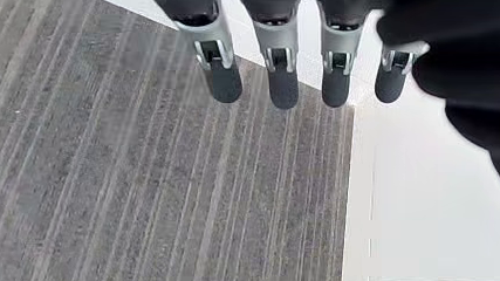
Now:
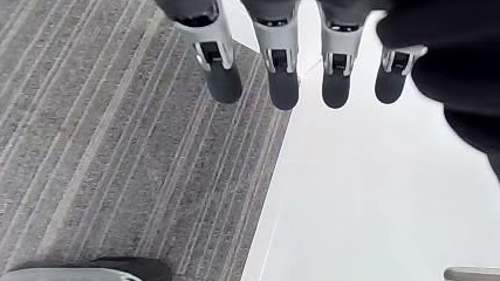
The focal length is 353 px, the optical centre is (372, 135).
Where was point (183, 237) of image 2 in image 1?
[293, 254]
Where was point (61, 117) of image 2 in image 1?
[189, 169]
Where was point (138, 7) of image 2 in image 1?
hidden
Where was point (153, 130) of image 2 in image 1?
[257, 169]
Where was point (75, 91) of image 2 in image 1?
[195, 146]
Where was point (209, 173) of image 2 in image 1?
[301, 199]
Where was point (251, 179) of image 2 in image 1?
[332, 199]
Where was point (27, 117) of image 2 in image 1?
[165, 173]
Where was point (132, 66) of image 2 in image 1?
[232, 117]
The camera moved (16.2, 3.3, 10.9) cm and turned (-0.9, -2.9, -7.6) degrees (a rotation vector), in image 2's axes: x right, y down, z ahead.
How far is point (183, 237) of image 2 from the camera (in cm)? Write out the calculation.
In image 1: (293, 254)
Lens distortion: small
Corrected for the turn = (293, 254) rotated by (0.9, 2.9, 7.6) degrees = (297, 236)
Shift in x = 297 - 183 = 114 px
Pixels from centre = 297 - 372 = -75 px
Depth = (focal length * move right - pixels from centre * move ahead) / shift = (353 * 16.2 - (-75) * 10.9) / 114 = (5718.6 - (-817.5)) / 114 = 6536.1 / 114 = 57.3 cm
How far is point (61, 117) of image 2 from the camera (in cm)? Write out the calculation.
In image 1: (189, 169)
Lens distortion: small
Corrected for the turn = (189, 169) rotated by (0.9, 2.9, 7.6) degrees = (209, 140)
Shift in x = 209 - 61 = 148 px
Pixels from centre = 209 - 372 = -163 px
Depth = (focal length * move right - pixels from centre * move ahead) / shift = (353 * 16.2 - (-163) * 10.9) / 148 = (5718.6 - (-1776.7)) / 148 = 7495.3 / 148 = 50.6 cm
